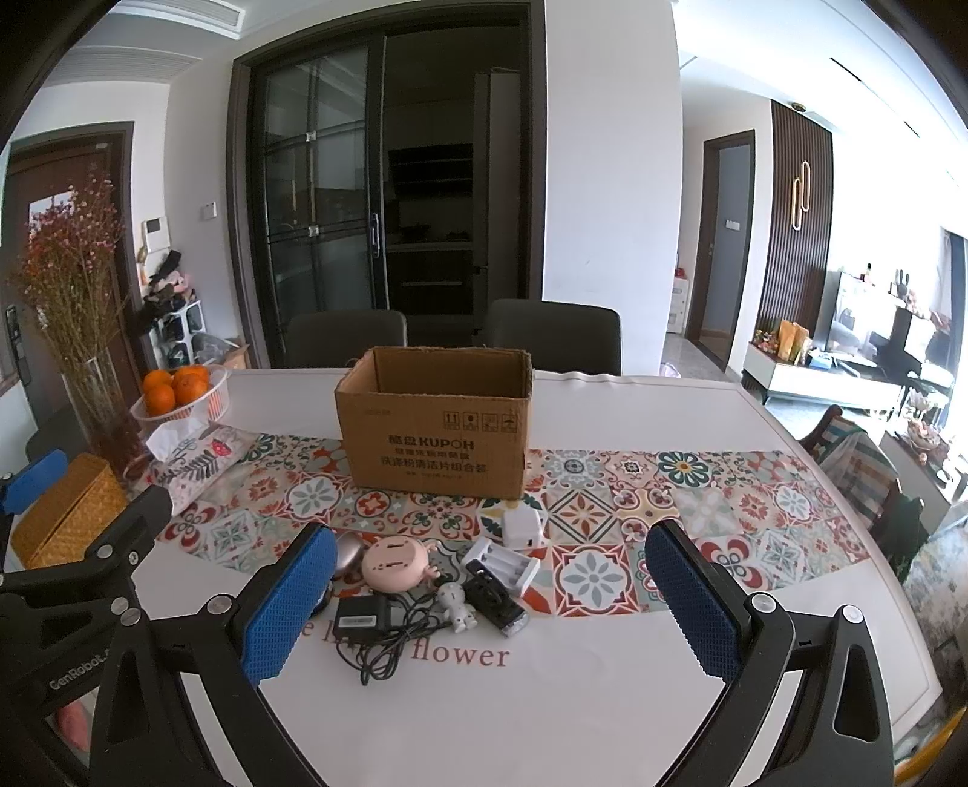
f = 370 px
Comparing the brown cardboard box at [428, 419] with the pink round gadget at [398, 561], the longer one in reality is the brown cardboard box.
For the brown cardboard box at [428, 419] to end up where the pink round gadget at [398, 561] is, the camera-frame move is 2.3 centimeters to the left, 14.3 centimeters down and 6.9 centimeters back.
